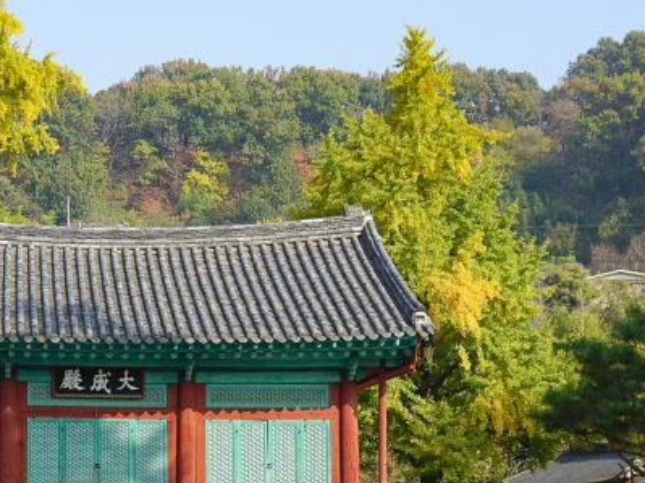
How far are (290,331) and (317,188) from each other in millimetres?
14040

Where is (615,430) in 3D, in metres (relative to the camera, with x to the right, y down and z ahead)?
(4.41, 2.86, 21.94)

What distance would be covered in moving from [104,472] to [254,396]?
10.7 ft

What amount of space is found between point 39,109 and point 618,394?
2013cm

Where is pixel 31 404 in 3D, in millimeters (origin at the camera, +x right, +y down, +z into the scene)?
(-5536, 3104, 27014)

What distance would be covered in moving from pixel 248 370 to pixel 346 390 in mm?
2006

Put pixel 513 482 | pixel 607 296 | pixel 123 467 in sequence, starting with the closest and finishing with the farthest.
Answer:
pixel 123 467 < pixel 513 482 < pixel 607 296

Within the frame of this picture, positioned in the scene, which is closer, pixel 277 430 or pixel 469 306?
pixel 277 430

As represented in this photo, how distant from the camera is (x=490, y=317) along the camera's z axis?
38.2 metres

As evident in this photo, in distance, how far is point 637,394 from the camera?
21.7 meters

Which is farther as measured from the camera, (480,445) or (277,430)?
(480,445)

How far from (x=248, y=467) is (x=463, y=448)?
10.3m

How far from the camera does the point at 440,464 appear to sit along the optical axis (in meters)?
36.9

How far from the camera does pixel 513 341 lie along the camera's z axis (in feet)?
126

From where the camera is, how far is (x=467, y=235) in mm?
39972

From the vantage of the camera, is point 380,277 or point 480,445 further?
point 480,445

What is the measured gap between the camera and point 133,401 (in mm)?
27385

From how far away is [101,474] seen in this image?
27.1 meters

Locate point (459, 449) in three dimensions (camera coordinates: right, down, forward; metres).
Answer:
(3.48, 5.29, 36.58)

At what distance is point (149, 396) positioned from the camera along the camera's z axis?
27471 millimetres

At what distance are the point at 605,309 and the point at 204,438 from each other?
47.8 meters

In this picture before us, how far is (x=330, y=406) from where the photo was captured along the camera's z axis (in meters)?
28.1

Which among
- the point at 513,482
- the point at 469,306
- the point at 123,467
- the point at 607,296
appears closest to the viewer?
the point at 123,467
